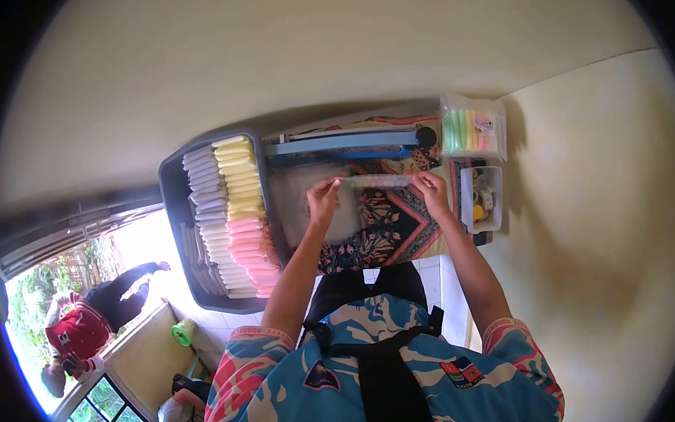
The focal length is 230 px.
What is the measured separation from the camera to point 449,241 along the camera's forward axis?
47.8 cm

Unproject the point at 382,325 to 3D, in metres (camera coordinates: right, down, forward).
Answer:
(0.082, 0.211, 0.388)

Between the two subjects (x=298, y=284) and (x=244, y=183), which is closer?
(x=298, y=284)

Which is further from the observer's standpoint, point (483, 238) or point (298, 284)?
point (483, 238)

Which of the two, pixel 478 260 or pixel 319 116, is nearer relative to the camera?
pixel 478 260

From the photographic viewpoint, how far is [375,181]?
0.576 m

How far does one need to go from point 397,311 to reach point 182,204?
2.108 ft

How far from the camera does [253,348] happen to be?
285mm

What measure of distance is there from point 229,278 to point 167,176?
36.3 centimetres

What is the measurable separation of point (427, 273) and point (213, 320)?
1735 millimetres

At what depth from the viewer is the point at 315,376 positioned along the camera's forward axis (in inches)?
8.59

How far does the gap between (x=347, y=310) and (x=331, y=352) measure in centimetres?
16.0

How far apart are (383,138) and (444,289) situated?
135.7cm

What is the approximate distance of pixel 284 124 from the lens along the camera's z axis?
2.102 ft

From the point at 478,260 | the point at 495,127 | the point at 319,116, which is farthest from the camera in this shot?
the point at 319,116

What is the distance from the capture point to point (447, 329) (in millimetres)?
1410

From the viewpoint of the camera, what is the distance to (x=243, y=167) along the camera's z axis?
21.61 inches

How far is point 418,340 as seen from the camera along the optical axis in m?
0.318

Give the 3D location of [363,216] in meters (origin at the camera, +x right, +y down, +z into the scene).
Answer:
(0.077, 0.016, 0.698)

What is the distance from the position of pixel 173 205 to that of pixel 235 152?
27.2cm

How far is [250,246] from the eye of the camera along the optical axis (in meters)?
0.546

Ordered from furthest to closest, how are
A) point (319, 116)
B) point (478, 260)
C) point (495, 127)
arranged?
point (319, 116) > point (495, 127) > point (478, 260)

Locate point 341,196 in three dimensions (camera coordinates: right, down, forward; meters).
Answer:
(0.013, -0.042, 0.686)
